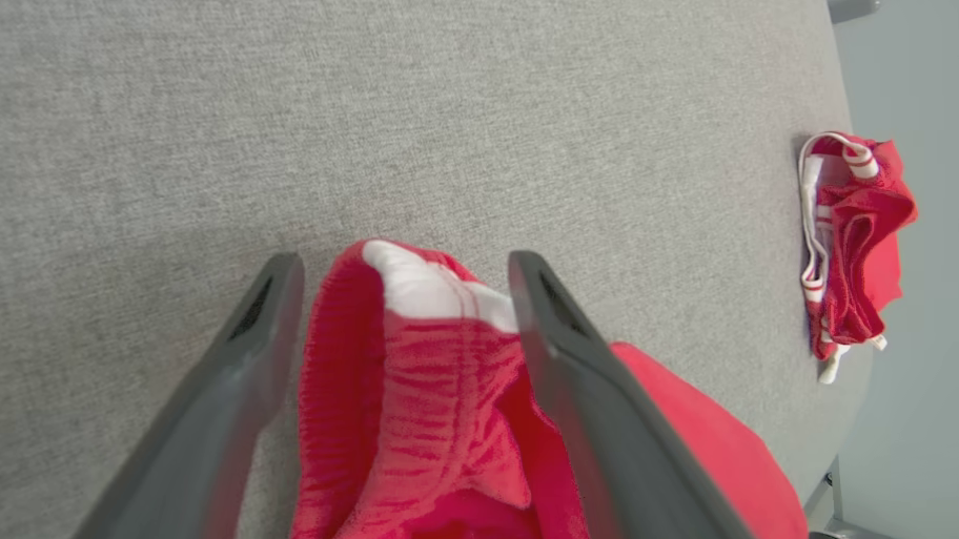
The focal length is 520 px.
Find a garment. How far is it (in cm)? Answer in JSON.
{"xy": [856, 193], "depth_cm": 32.9}
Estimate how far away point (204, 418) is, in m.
0.068
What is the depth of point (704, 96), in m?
0.302
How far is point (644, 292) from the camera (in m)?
0.245
